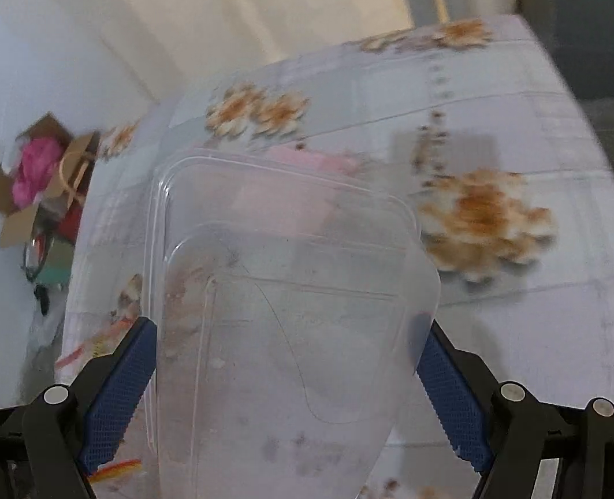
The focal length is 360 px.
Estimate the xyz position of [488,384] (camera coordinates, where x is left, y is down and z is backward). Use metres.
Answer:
(-0.048, 0.036, -0.081)

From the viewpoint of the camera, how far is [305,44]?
2.928ft

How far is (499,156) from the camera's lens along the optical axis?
24.0 centimetres

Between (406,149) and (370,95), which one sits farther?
(370,95)

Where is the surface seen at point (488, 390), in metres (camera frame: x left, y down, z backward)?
(-0.047, 0.037, -0.078)

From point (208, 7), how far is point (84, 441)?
106.2cm

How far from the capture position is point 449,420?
0.281ft

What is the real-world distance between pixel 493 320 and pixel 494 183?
0.330ft

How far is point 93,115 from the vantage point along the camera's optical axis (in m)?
0.987

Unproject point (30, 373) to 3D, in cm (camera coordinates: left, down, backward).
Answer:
(107.7, 51.6, -102.8)

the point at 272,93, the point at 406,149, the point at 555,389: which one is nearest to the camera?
the point at 555,389

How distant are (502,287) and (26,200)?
4.271ft

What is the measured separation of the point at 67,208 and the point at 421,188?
1.062m

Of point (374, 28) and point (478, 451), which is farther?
point (374, 28)

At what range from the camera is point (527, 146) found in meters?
0.233

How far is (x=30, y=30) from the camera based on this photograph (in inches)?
27.89

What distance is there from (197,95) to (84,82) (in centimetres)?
84.6

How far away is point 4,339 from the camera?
99.3cm

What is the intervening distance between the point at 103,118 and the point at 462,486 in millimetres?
1308

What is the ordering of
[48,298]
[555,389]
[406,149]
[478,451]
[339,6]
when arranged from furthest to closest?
1. [48,298]
2. [339,6]
3. [406,149]
4. [555,389]
5. [478,451]

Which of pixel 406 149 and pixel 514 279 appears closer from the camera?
pixel 514 279

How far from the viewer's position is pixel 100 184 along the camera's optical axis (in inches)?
17.70

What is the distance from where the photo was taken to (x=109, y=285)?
350 mm
